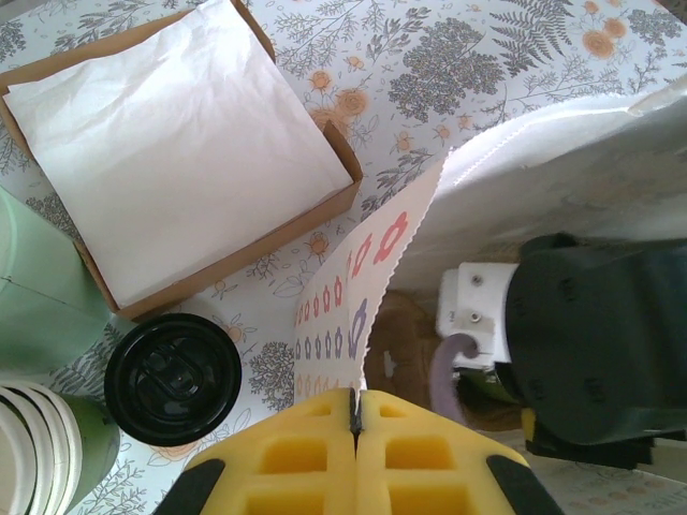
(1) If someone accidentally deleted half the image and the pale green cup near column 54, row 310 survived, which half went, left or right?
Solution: right
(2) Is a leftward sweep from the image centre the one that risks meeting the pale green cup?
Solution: yes
